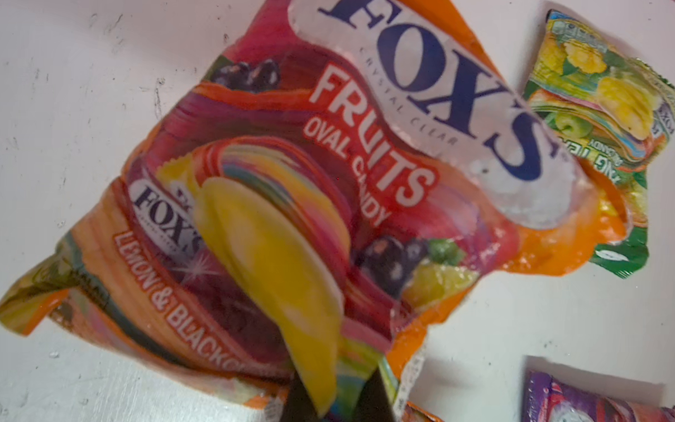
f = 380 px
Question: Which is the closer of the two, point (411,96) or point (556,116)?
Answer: point (411,96)

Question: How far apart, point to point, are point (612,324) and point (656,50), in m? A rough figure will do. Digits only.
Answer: 0.23

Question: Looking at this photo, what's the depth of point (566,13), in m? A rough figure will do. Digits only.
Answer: 0.29

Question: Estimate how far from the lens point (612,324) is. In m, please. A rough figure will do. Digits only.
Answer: 0.34

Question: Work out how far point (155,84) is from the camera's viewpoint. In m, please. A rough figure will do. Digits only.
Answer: 0.20

